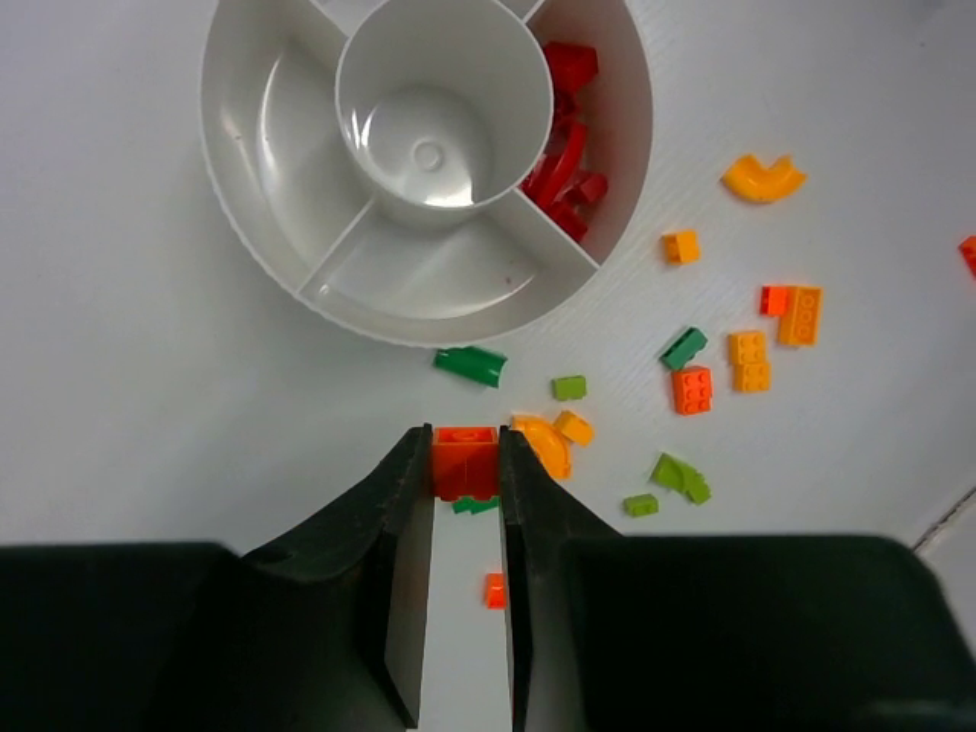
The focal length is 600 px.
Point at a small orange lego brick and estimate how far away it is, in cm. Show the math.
Location: (693, 382)
Endpoints: (692, 368), (692, 414)
Span in the image = 414 - 368 = 46 px
Actual span: about 2.4 cm
Distance from the camera = focal length * actual span / span in the image = 600 * 2.4 / 46 = 31.3 cm
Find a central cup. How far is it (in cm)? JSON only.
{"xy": [443, 80], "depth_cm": 24.2}
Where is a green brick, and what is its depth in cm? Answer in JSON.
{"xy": [571, 388], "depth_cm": 30.8}
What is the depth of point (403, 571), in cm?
10.1
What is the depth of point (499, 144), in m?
0.243
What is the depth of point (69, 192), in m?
0.260
